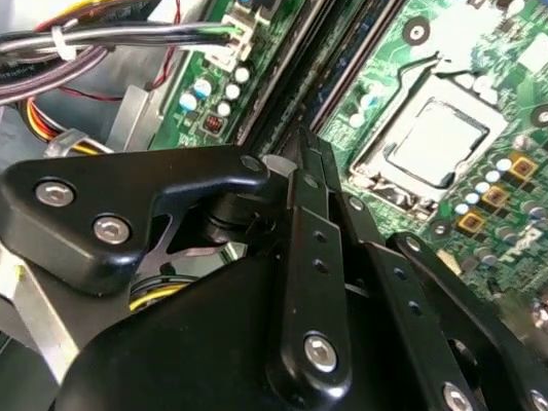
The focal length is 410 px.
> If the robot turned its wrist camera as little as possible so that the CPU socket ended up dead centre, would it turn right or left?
right
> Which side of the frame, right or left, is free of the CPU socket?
left
